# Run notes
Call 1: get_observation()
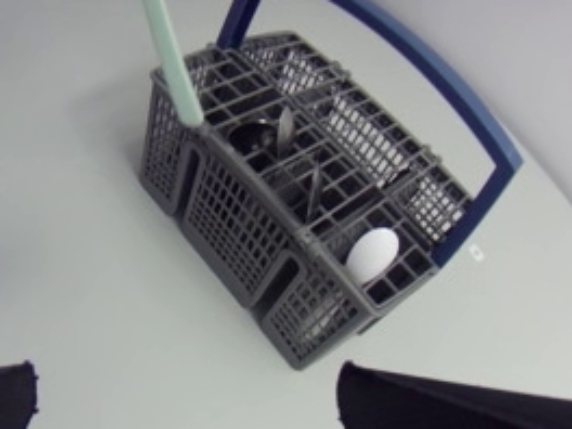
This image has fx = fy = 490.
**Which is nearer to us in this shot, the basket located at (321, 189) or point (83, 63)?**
basket located at (321, 189)

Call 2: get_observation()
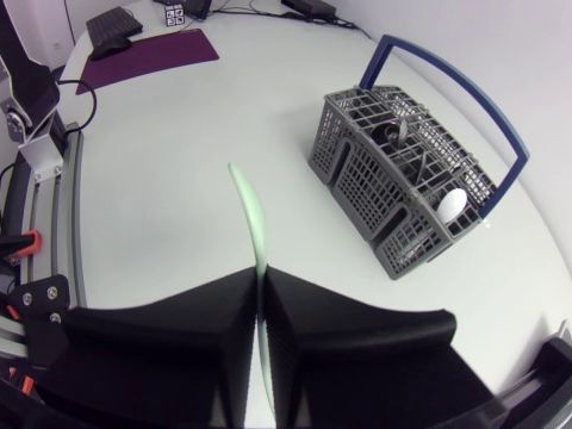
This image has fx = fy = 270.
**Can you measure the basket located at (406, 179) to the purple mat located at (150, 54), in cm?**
64.9

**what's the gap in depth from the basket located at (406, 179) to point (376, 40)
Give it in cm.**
52.7

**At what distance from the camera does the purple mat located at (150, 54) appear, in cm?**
52.9

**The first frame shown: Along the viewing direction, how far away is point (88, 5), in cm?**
53.8

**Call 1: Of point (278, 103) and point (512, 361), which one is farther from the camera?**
point (512, 361)

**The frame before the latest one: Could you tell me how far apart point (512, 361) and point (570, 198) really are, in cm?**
34.3

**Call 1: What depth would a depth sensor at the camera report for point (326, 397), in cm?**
35.3

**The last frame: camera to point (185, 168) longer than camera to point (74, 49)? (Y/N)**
N

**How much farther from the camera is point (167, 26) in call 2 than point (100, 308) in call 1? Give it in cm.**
30.9

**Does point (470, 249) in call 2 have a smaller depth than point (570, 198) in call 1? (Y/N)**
Y

